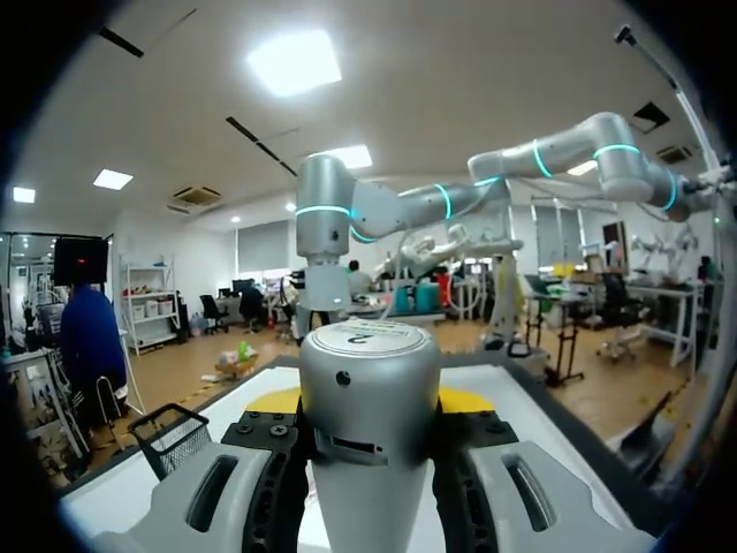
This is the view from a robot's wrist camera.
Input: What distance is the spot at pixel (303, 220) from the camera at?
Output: ~0.39 m
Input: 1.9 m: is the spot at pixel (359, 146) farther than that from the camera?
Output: yes
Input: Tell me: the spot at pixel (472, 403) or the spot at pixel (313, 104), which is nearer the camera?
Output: the spot at pixel (472, 403)
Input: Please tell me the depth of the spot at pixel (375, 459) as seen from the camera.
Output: ~0.07 m
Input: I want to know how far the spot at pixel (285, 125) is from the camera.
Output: ~2.02 m
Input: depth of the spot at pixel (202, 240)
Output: ~4.40 m
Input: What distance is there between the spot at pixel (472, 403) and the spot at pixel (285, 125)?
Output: ~2.77 m
